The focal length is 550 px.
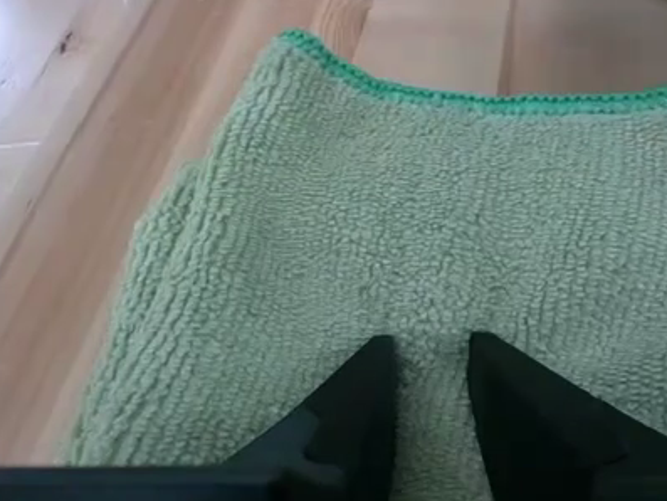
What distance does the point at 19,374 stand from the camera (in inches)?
4.27

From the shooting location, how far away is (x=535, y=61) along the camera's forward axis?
0.11 meters

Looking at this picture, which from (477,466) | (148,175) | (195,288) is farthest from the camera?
(148,175)

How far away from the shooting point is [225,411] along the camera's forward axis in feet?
0.31

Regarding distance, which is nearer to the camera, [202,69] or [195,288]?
[195,288]

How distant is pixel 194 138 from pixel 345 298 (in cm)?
5.2

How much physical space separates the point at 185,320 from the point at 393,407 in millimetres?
41

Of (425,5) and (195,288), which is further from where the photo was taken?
(425,5)

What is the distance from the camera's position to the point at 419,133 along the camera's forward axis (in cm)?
11.1

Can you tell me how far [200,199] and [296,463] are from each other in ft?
0.22

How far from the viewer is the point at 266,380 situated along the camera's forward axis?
97mm

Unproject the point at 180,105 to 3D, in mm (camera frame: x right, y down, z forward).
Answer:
(-36, -34, 132)

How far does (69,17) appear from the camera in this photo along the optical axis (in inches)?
6.11

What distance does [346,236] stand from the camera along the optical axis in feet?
0.35

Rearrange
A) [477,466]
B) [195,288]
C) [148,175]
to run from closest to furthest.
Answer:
[477,466], [195,288], [148,175]

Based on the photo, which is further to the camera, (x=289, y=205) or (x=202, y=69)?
(x=202, y=69)

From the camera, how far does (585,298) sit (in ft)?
0.30

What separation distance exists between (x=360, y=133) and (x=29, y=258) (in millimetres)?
75

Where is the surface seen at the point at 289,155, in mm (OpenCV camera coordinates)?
(-9, -20, 115)

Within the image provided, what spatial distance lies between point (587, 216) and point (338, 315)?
49mm

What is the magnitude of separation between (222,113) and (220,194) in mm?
23

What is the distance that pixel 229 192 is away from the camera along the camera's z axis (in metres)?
0.11

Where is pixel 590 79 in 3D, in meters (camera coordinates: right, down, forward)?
(0.054, -0.036, 0.110)
